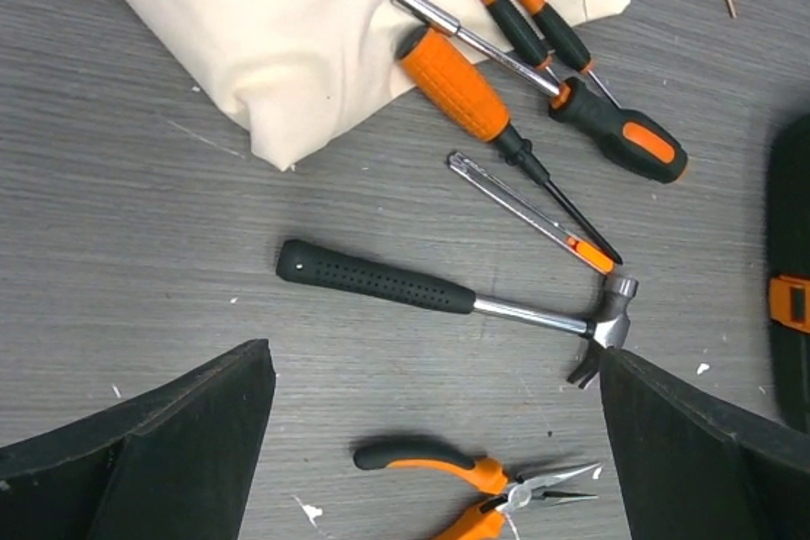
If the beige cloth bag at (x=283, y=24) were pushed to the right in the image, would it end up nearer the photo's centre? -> yes
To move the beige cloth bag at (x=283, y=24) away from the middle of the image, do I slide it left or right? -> left
